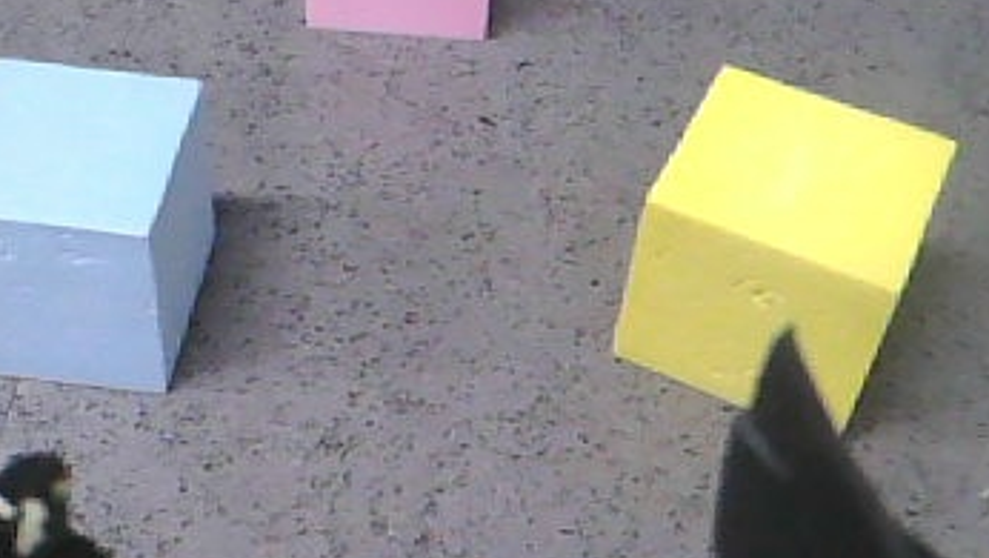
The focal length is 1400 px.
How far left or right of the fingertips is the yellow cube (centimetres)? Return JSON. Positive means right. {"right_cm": 9.7}
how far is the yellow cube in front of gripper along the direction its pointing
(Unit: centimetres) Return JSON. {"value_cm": 22.0}
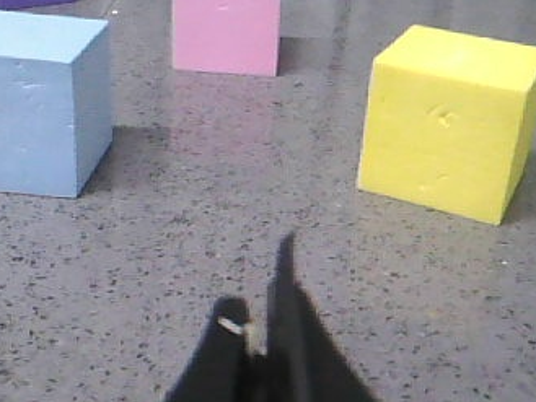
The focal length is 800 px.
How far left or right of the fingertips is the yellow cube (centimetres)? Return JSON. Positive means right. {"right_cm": 7.7}
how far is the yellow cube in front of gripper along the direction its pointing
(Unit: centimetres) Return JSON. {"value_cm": 20.4}
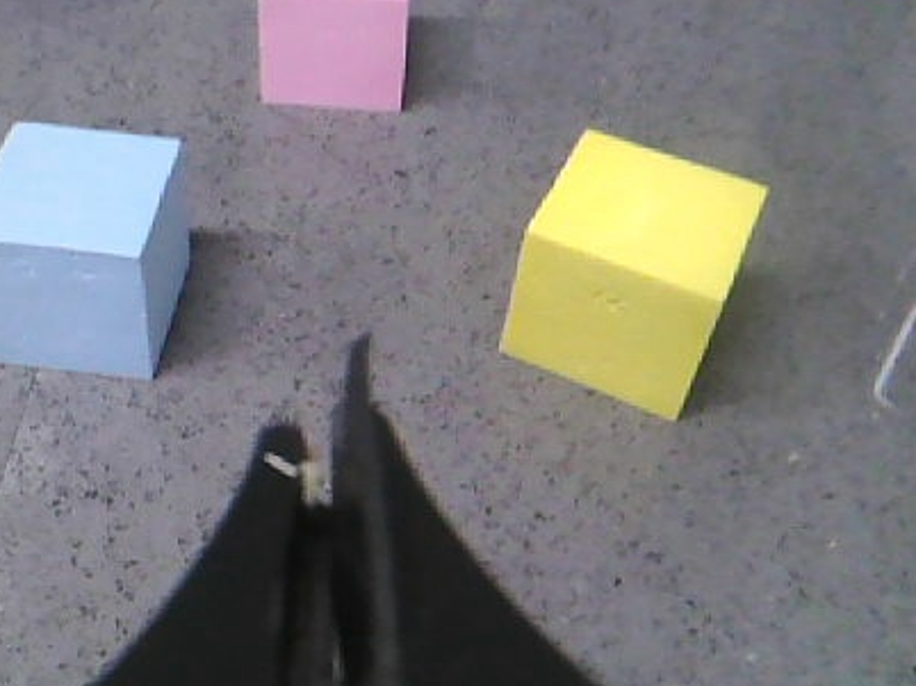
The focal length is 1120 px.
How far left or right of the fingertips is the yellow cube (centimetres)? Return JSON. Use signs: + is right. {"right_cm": 9.8}
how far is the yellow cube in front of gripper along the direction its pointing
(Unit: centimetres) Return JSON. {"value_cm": 22.6}
